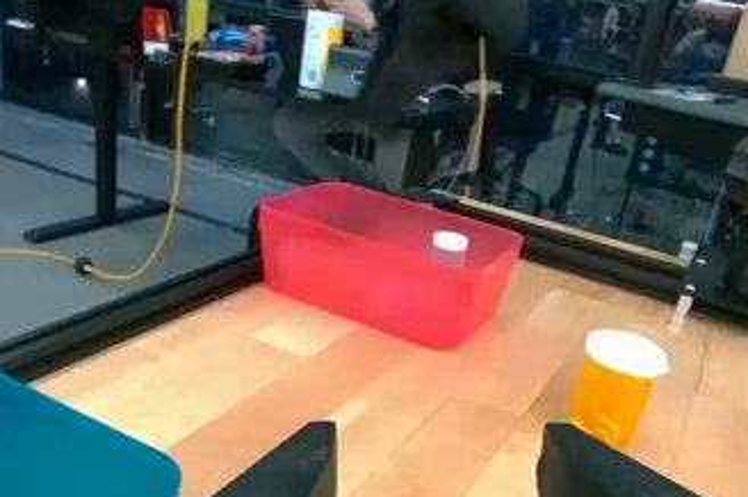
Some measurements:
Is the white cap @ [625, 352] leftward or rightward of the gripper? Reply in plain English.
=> For the white cap @ [625, 352], it's right.
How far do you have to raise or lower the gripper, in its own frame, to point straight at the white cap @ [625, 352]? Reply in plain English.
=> Move 0.097 metres down.
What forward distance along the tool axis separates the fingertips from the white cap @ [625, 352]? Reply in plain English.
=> Approximately 0.300 metres.
